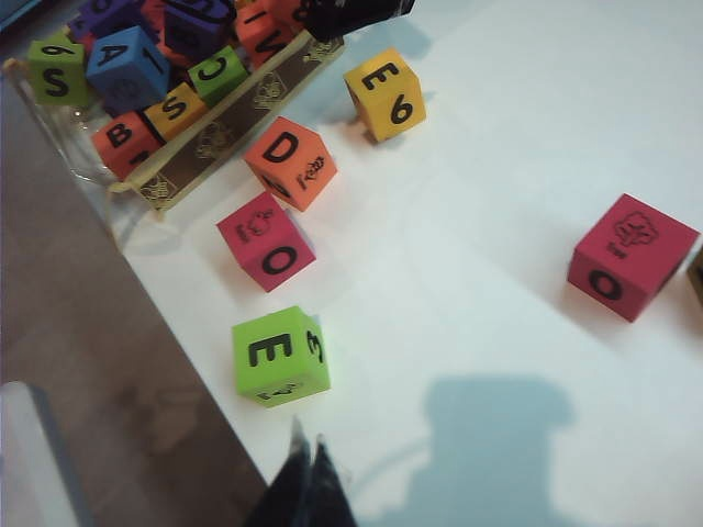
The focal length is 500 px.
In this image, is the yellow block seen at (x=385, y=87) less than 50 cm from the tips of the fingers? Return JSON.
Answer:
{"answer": true}
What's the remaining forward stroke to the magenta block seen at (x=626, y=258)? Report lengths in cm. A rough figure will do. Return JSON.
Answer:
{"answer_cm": 20}
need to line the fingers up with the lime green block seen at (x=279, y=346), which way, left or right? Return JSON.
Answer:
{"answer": "left"}
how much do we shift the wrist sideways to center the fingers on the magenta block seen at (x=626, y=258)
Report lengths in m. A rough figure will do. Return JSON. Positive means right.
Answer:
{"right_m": 0.17}
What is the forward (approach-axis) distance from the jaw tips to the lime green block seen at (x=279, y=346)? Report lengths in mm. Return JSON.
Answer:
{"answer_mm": 196}
